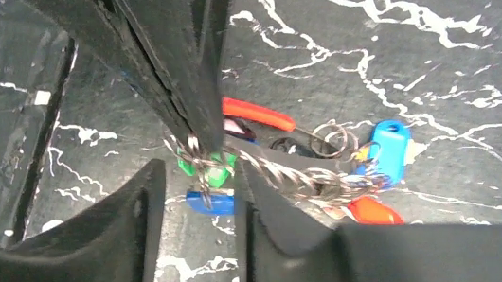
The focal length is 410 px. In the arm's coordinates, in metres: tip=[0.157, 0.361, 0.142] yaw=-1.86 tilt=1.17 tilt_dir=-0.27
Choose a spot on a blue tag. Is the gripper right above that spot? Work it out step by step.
Blue tag: pixel (390, 134)
Spot straight below the gripper: (212, 202)
Gap right in the image ~ 0.115 m
Gap up in the image ~ 0.039 m
Image right, in the arm's axes = (cos(yaw), sin(yaw)) = (cos(-1.86), sin(-1.86)) = (-0.285, -0.958)
Image up, in the arm's axes = (-sin(yaw), cos(yaw)) = (0.958, -0.285)
Move = gap right * image right + gap up * image up = 0.115 * (-0.285, -0.958) + 0.039 * (0.958, -0.285) = (0.005, -0.121) m
New position = tip + move = (0.157, 0.361) + (0.005, -0.121) = (0.162, 0.240) m
Distance to move = sqrt(0.005**2 + (-0.121)**2) = 0.121 m
Lined up (within 0.02 m)? 0.121 >= 0.02, so no
